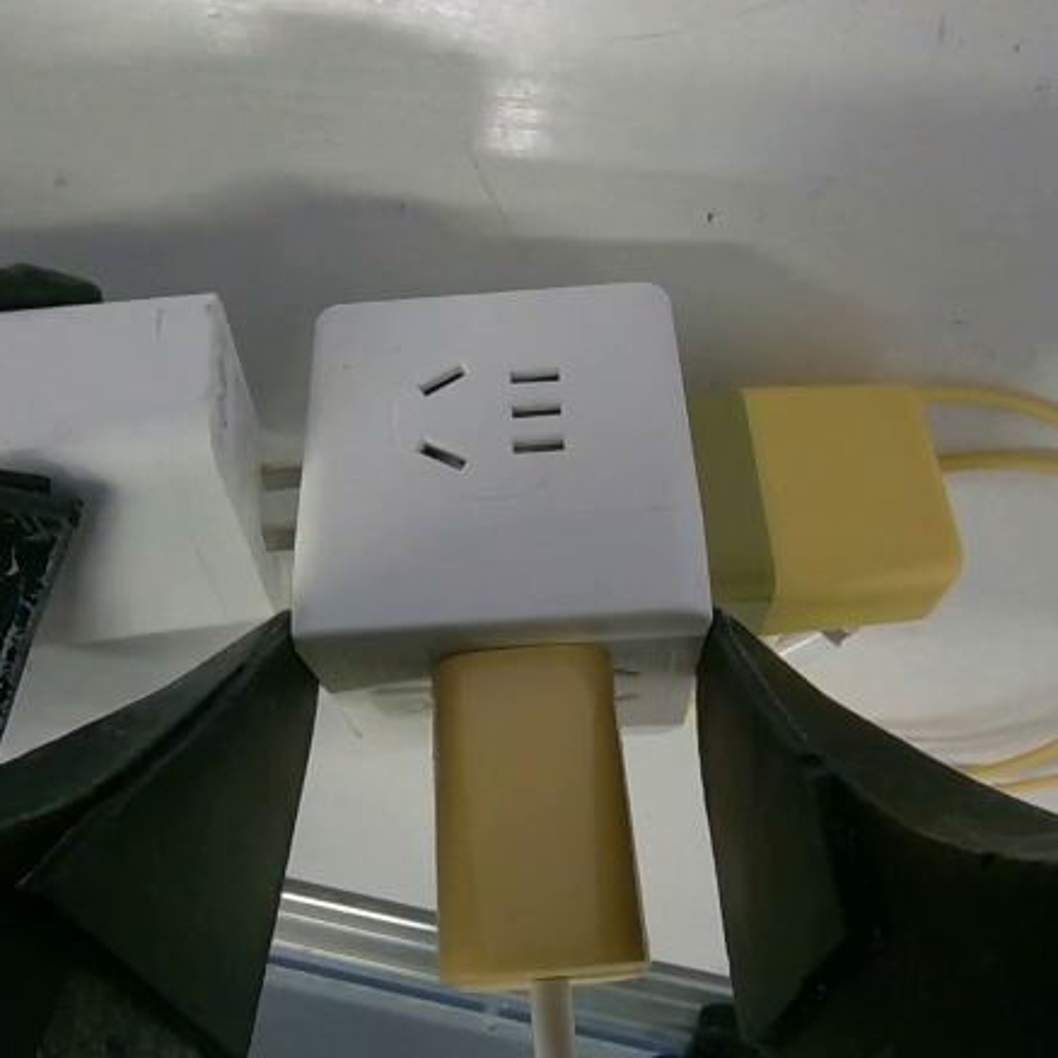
Q: Which way should I push the yellow plug at (x=832, y=530) to get it farther from the white socket adapter at (x=503, y=493): right or left, from the camera's view?
A: Right.
Q: If the yellow plug at (x=832, y=530) is tapped gently on its left side as the camera sees it, so it shifts a bit, are the white socket adapter at (x=503, y=493) and the yellow plug at (x=832, y=530) further apart or closer together afterwards?
A: Further apart.
